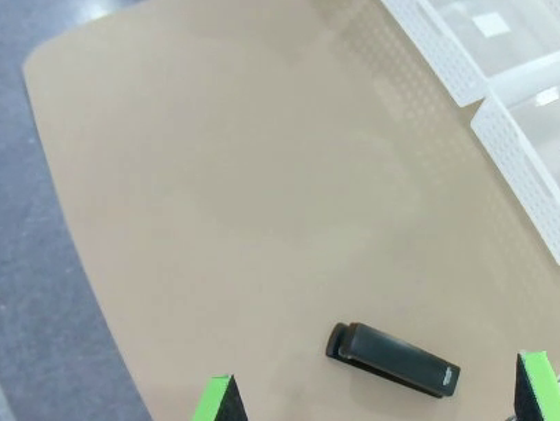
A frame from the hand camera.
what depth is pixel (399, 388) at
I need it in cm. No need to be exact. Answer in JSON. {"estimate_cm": 43}
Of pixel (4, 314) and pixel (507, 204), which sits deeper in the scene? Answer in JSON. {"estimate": "pixel (4, 314)"}
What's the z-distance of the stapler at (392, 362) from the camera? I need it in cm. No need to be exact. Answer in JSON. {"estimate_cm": 40}
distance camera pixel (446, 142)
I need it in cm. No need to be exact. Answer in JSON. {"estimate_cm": 53}
